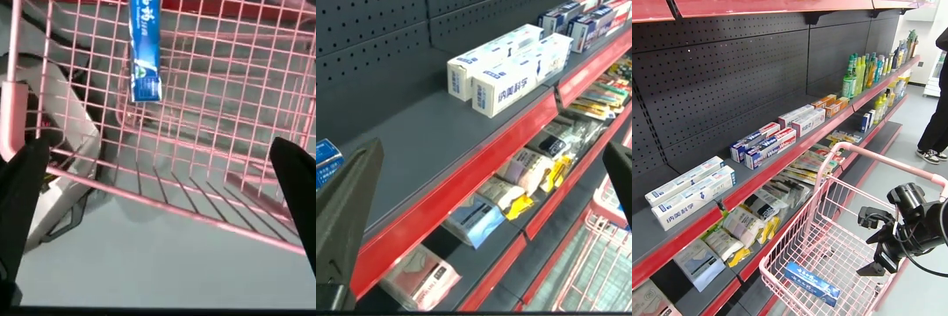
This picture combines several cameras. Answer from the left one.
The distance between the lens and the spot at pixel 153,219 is 96.6 cm.
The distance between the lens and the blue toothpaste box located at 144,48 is 33.2 cm.
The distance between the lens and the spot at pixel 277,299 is 100.1 cm.
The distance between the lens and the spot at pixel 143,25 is 32.6 cm.
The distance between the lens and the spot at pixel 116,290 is 102.8 cm.
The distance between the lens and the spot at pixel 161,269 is 99.7 cm.
